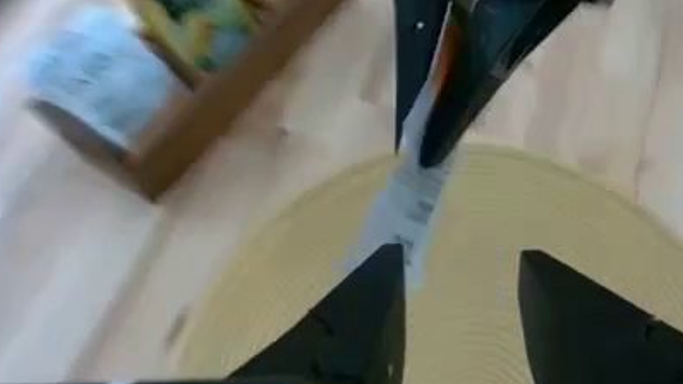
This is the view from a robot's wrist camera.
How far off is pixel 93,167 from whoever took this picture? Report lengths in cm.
42cm.
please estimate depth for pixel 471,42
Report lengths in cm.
16cm.
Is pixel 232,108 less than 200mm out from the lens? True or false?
False.
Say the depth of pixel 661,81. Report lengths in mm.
411mm.
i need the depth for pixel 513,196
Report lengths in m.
0.38m.
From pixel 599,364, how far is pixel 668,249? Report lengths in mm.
339mm.
